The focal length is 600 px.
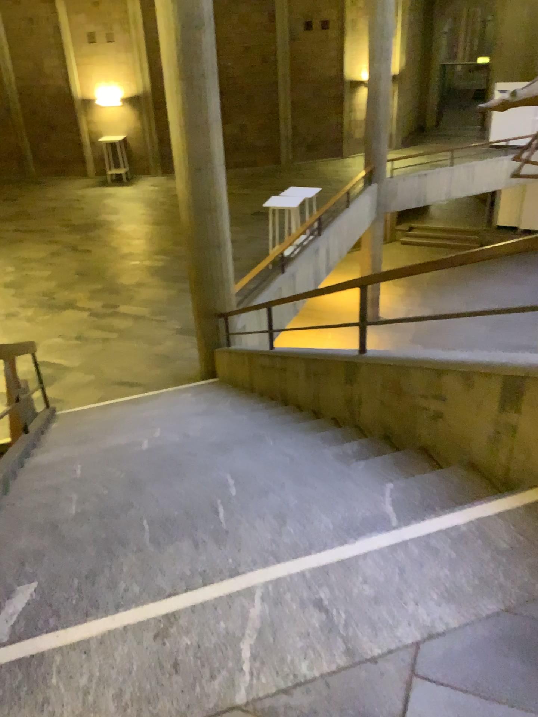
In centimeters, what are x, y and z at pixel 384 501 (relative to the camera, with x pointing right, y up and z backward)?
(41, -54, -213)

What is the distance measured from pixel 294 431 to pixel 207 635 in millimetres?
2100

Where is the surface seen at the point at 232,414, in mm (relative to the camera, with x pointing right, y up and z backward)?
(-265, -479, -4496)

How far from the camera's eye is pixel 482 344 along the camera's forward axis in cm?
270

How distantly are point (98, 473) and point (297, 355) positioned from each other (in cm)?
156

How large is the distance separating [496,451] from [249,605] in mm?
1055

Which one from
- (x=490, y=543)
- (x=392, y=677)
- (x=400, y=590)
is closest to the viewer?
(x=392, y=677)

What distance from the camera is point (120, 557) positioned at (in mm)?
2035

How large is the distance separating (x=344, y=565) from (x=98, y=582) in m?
0.78

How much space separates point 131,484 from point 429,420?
58.0 inches

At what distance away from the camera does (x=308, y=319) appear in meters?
4.15

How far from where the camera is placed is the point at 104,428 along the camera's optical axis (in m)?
4.69

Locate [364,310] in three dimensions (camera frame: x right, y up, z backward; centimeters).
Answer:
(53, 22, -326)

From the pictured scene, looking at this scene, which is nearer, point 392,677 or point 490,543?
point 392,677

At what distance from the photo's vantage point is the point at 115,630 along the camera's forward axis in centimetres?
153

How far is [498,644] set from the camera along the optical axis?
56.6 inches

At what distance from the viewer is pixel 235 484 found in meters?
2.68

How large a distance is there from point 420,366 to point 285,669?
4.66 ft

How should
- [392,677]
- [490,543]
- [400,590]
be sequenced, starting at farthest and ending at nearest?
[490,543], [400,590], [392,677]

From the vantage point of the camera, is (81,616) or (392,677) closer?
(392,677)

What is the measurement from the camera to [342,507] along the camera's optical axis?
2.19 m

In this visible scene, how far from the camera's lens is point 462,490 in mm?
2137
